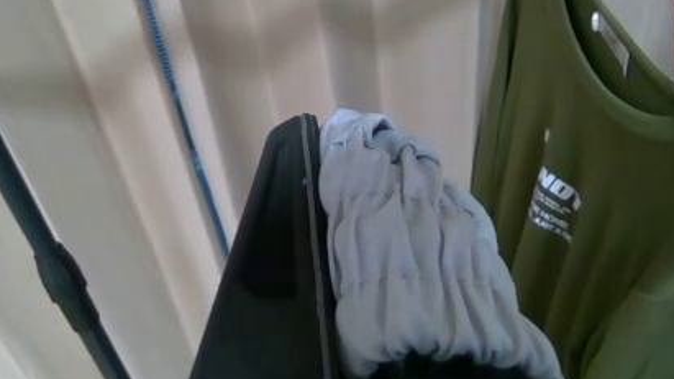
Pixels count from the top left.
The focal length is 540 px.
Q: How far is point (x=592, y=202) away from point (x=418, y=35) (centimetres)? No need to be exact.
A: 34
Q: Determine whether point (x=30, y=304) or point (x=592, y=202) is closer to the camera.
A: point (x=592, y=202)
Q: Compute the depth of point (x=161, y=35) in camera coordinates. [centimetres] No need to be exact.
A: 59
Q: What is the distance between point (x=30, y=304) and point (x=218, y=109), measured point to point (centimetres)? No need to be exact.
A: 51
Q: From the viewpoint of this shot, is point (x=302, y=197) under 6 cm away? (yes/no)
A: No.
Q: Kindly provide the distance between point (x=302, y=197) and point (x=161, y=35). [centimetres] No need to be exact.
A: 56
